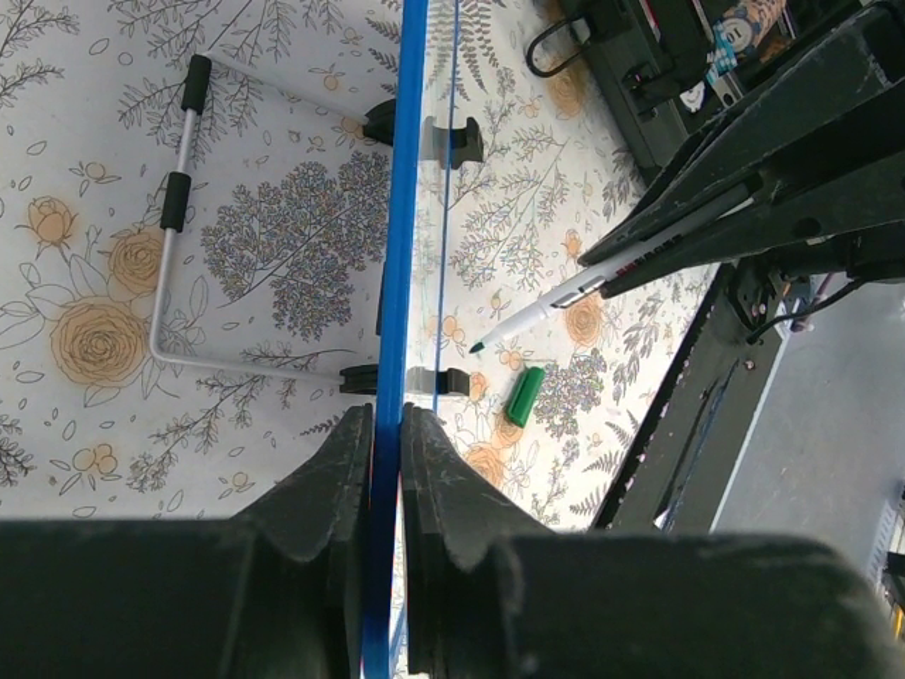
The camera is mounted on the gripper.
### What is the distance that the fingertips are from the marker seen at (734, 198)?
approximately 16.7cm

